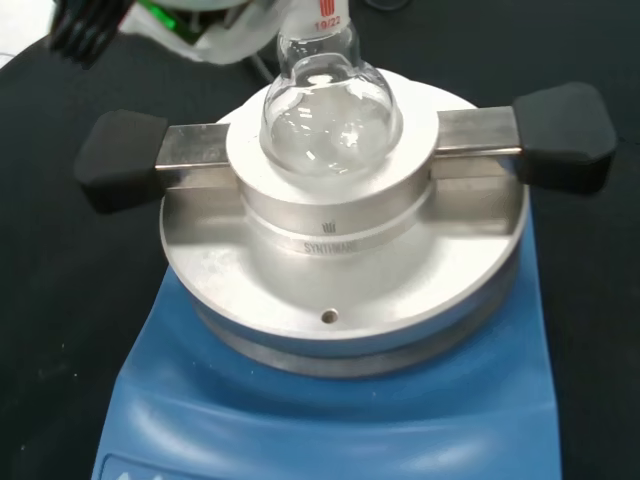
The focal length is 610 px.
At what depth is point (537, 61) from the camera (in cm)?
42.9

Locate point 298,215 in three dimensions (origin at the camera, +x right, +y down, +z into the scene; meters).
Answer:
(-0.008, -0.009, 0.209)

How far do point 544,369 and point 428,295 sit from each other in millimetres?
51

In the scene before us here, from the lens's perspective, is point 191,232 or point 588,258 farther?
point 588,258

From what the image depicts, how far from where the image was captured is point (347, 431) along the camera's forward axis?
211mm

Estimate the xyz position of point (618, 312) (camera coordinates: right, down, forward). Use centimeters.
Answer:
(14.1, 3.4, 29.5)

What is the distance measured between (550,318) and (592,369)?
0.03 metres

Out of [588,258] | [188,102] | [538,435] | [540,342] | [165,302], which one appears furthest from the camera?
[188,102]

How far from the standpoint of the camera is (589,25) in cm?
45.0

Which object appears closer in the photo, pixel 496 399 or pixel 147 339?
pixel 496 399

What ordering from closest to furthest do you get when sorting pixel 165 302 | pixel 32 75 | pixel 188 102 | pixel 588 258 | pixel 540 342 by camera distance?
pixel 540 342, pixel 165 302, pixel 588 258, pixel 188 102, pixel 32 75

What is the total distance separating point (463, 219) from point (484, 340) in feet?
0.15

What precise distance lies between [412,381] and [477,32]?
1.078 feet

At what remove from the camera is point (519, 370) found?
0.22m

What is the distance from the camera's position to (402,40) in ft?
1.53

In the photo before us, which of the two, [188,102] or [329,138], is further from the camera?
[188,102]

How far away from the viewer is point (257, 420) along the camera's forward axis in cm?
21.7

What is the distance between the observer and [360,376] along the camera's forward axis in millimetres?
219

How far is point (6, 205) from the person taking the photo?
0.40 meters

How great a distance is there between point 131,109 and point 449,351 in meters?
0.32

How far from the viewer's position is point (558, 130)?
210mm

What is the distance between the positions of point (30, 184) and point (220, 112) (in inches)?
5.29

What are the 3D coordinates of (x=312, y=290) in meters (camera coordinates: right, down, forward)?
(-0.004, 0.017, 0.213)
